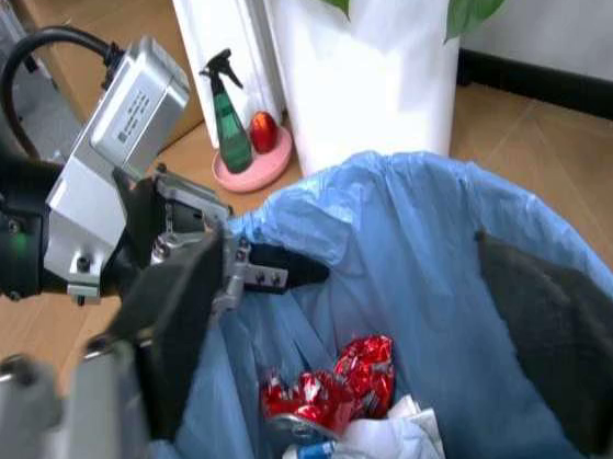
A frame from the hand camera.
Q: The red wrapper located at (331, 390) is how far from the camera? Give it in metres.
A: Somewhere near 0.252 m.
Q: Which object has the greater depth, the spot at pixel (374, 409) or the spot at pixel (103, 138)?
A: The spot at pixel (374, 409) is further.
